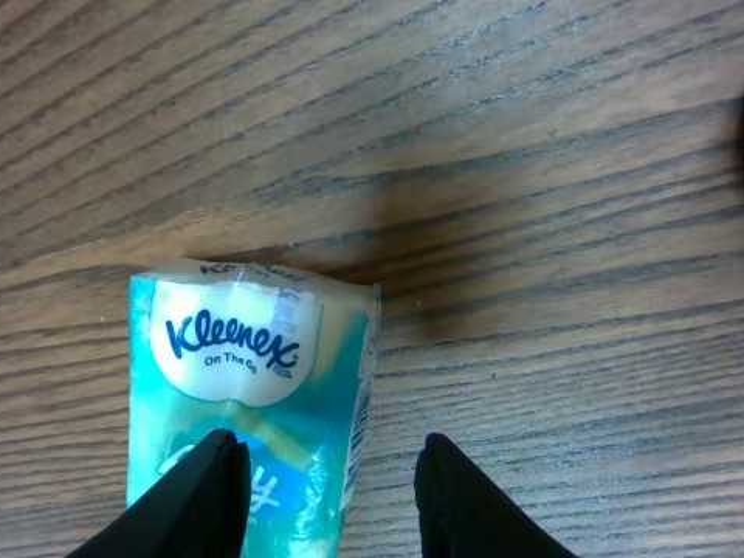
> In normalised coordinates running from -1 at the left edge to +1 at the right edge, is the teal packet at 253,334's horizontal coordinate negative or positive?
negative
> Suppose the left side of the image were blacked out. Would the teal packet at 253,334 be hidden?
yes
